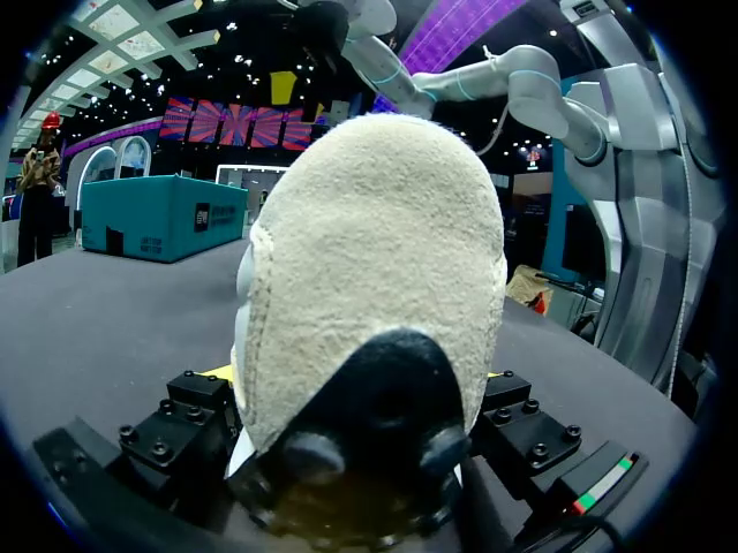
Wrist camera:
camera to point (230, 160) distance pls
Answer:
Estimated at 426 centimetres.
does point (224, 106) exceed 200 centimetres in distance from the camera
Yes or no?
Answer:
yes
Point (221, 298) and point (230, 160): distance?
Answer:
~543 centimetres
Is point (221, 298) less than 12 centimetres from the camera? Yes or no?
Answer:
no
